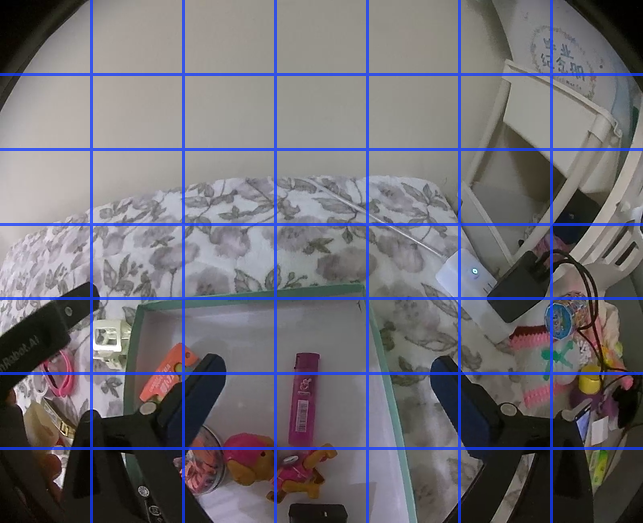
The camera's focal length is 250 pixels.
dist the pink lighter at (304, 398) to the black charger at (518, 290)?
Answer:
roughly 222mm
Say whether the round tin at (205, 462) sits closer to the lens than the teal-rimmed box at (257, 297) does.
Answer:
yes
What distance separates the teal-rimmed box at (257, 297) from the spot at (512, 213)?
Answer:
roughly 616mm
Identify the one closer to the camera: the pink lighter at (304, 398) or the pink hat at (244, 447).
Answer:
the pink hat
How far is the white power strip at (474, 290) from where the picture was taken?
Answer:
roughly 238mm
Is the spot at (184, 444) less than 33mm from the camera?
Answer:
no
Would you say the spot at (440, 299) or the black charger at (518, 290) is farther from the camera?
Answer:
the spot at (440, 299)
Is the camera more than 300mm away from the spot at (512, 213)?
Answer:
yes
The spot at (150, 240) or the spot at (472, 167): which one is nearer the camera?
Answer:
the spot at (150, 240)
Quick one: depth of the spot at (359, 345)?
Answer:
roughly 224mm
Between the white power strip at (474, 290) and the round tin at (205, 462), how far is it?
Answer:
roughly 303mm
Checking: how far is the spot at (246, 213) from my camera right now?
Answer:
roughly 318mm
